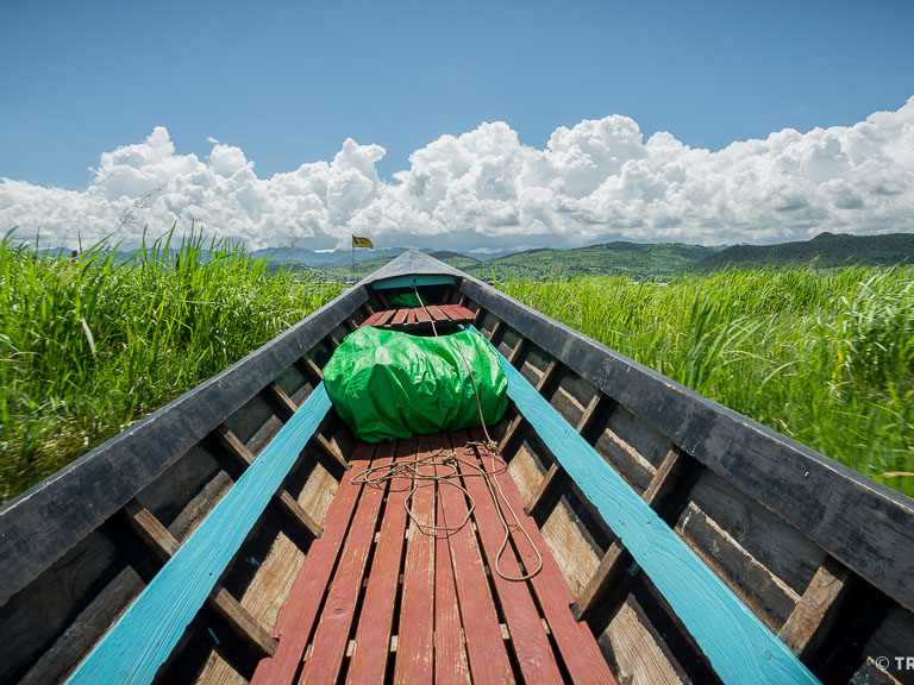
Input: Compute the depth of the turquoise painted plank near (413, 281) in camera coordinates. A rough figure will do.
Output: 4.3 m
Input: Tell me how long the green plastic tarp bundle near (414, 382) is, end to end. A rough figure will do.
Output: 0.7 m
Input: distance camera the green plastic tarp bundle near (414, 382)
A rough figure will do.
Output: 2.2 m
